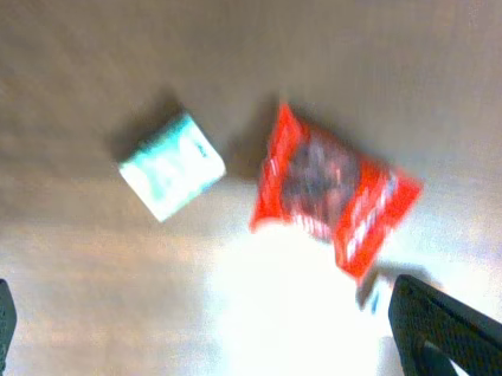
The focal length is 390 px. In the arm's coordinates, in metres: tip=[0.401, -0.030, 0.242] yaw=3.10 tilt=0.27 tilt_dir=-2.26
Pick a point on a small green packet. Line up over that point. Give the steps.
Small green packet: at (173, 168)
Going straight down, the gripper lands at: (157, 138)
Gap right in the image ≈ 0.013 m
Gap up in the image ≈ -0.023 m
Image right, in the arm's axes = (cos(yaw), sin(yaw)) = (cos(3.10), sin(3.10)) = (-0.999, 0.042)
Image up, in the arm's axes = (-sin(yaw), cos(yaw)) = (-0.042, -0.999)
Move = gap right × image right + gap up × image up = 0.013 × (-0.999, 0.042) + (-0.023) × (-0.042, -0.999) = (-0.012, 0.024) m
Goal = tip + move = (0.401, -0.030) + (-0.012, 0.024) = (0.389, -0.006) m
Distance to move = √((-0.012)² + 0.024²) = 0.027 m
Lined up before moving (within 0.02 m)? 0.027 ≥ 0.02, so no
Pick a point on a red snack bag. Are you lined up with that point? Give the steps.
Red snack bag: at (330, 192)
Going straight down, the gripper lands at: (157, 138)
Gap right in the image ≈ 0.152 m
Gap up in the image ≈ -0.049 m
Image right, in the arm's axes = (cos(yaw), sin(yaw)) = (cos(3.10), sin(3.10)) = (-0.999, 0.042)
Image up, in the arm's axes = (-sin(yaw), cos(yaw)) = (-0.042, -0.999)
Move = gap right × image right + gap up × image up = 0.152 × (-0.999, 0.042) + (-0.049) × (-0.042, -0.999) = (-0.150, 0.055) m
Goal = tip + move = (0.401, -0.030) + (-0.150, 0.055) = (0.251, 0.025) m
Distance to move = √((-0.150)² + 0.055²) = 0.160 m
Lined up (within 0.02 m)? 0.160 ≥ 0.02, so no
